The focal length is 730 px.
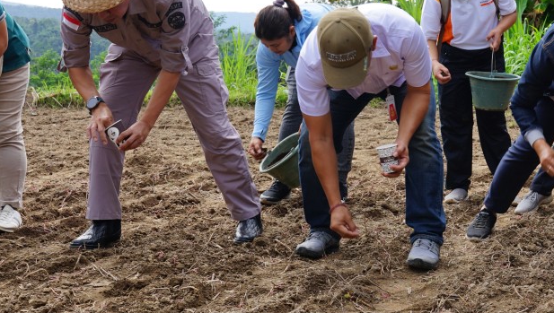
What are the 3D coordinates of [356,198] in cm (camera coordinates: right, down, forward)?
(49, 26, 454)

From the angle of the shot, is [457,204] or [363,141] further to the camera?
[363,141]

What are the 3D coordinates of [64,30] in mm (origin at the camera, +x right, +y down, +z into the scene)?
(-944, -563, 3369)

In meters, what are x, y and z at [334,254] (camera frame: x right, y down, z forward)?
(0.28, 0.48, 3.57)

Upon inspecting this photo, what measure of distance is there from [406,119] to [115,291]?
4.66 feet

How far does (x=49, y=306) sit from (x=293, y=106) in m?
2.08

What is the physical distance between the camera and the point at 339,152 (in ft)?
13.0

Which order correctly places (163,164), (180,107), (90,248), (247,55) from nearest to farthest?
(90,248)
(163,164)
(180,107)
(247,55)

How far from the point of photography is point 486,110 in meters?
4.16

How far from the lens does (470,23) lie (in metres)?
4.14

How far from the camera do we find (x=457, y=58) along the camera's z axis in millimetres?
4217

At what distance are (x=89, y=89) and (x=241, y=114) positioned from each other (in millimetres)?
4662

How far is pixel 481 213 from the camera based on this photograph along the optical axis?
372cm

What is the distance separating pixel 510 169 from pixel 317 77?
1.16m

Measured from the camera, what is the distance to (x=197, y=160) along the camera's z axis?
19.1ft

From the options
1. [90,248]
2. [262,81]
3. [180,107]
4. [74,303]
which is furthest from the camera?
[180,107]

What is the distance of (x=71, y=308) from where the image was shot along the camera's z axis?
2.98m

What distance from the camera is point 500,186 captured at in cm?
352

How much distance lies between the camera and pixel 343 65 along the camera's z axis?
2.69 m

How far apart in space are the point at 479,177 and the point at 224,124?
214 cm

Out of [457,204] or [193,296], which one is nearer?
[193,296]

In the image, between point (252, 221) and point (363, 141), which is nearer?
point (252, 221)

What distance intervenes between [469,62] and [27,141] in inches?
164
